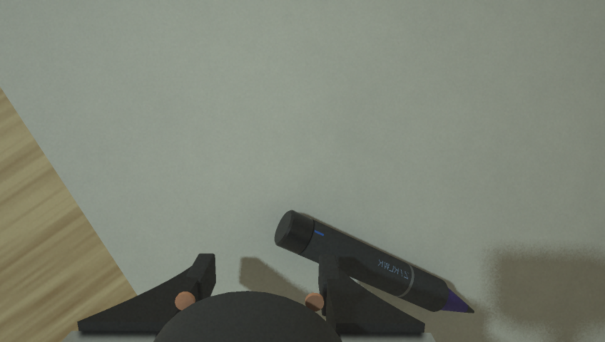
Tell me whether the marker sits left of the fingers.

Nope

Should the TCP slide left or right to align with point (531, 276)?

Right

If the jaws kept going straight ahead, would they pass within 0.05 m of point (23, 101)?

Nope

